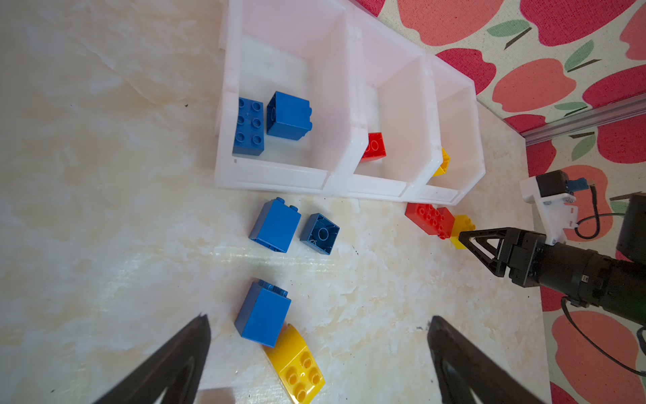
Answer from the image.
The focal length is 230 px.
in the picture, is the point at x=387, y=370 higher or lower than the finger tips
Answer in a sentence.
In the picture, the point at x=387, y=370 appears lower than the finger tips.
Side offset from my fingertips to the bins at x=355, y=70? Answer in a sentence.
With respect to the gripper tips, the lateral displacement of the bins at x=355, y=70 is 3.6 centimetres right.
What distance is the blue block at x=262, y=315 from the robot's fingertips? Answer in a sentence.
The separation between the fingertips and the blue block at x=262, y=315 measures 11.6 centimetres.
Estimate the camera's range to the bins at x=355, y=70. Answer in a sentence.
The bins at x=355, y=70 lie at roughly 22.2 centimetres from the camera.
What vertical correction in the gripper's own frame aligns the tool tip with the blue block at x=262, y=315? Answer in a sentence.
The TCP, moving up or down in the tool frame to center on the blue block at x=262, y=315, needs to go 8.1 centimetres down.
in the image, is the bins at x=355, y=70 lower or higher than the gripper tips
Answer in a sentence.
In the image, the bins at x=355, y=70 appears higher than the gripper tips.
